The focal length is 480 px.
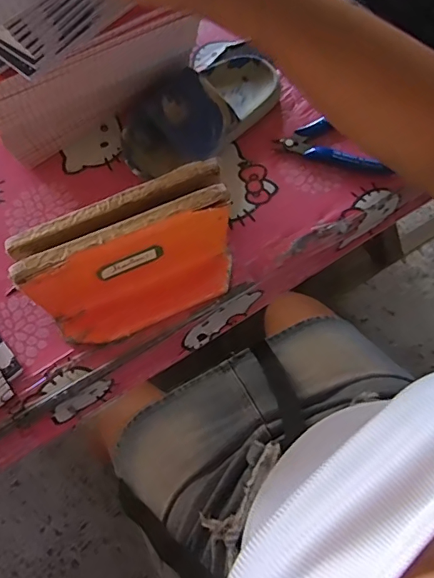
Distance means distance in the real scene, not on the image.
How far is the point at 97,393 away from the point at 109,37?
0.309m

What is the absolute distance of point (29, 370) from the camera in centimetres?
39.0

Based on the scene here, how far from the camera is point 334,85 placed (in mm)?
306

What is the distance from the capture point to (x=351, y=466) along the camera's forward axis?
0.841 ft

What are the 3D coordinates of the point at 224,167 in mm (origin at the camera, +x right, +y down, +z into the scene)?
(6, -119, 453)

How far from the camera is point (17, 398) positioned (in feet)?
1.235

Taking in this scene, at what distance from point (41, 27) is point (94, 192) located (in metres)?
0.158

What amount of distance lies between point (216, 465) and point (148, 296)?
0.252 meters

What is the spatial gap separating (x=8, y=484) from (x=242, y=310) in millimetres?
960

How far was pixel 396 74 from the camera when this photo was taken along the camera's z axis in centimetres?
28.7

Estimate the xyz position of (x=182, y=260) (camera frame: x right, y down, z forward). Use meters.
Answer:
(-0.028, -0.024, 0.380)

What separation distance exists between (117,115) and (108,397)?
0.912 feet

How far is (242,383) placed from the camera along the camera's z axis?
25.12 inches

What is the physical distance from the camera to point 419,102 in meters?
0.296

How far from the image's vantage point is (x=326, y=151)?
0.460 m

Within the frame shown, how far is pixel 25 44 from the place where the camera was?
318 millimetres

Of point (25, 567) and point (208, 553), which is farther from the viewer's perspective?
point (25, 567)

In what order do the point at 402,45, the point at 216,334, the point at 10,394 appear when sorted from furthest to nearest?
the point at 216,334 > the point at 10,394 > the point at 402,45

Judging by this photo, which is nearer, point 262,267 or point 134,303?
point 134,303

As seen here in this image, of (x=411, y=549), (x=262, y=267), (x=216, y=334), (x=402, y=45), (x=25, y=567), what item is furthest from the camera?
(x=25, y=567)

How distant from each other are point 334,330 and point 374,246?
1.638 ft

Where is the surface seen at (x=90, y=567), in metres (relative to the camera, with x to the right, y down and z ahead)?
(-0.290, 0.619, 1.122)

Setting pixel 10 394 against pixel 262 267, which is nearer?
pixel 10 394
